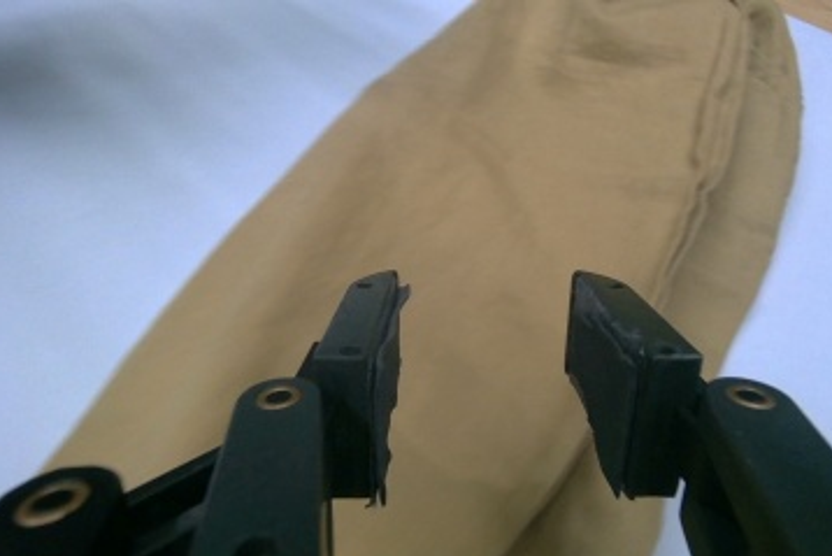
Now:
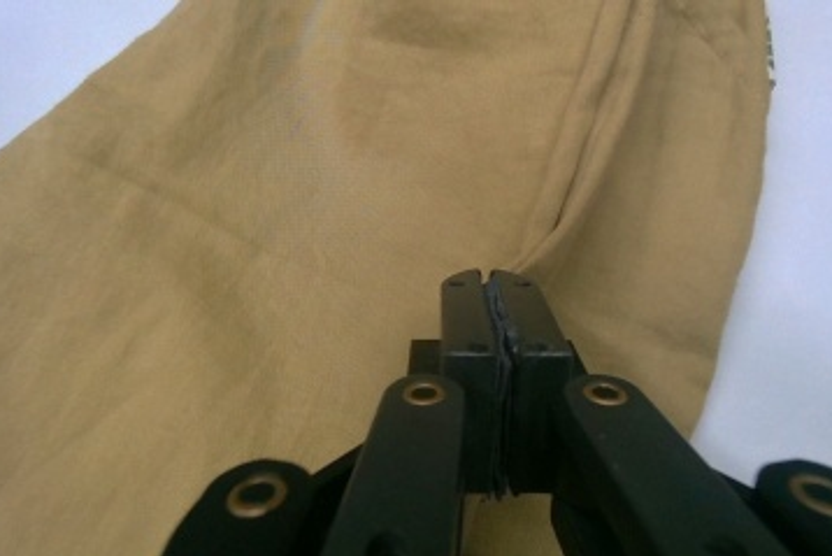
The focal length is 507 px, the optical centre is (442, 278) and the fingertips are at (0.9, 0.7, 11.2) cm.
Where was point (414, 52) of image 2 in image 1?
[602, 65]
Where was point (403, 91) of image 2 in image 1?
[592, 86]
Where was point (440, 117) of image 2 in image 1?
[616, 99]
